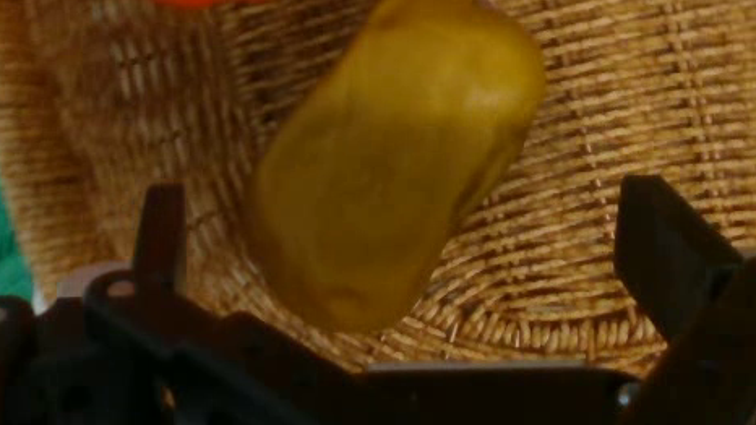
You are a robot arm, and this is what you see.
Determine the length of the yellow-brown potato seen at (393, 153).
(a) 56 mm (b) 90 mm
Answer: (b) 90 mm
Would the yellow-brown potato seen at (393, 153) go between two walls 110 mm apart?
(a) Yes (b) No
Answer: (a) Yes
In this picture, how far from the camera is the yellow-brown potato seen at (393, 153)?
(a) 456 mm (b) 890 mm (c) 234 mm
Answer: (c) 234 mm
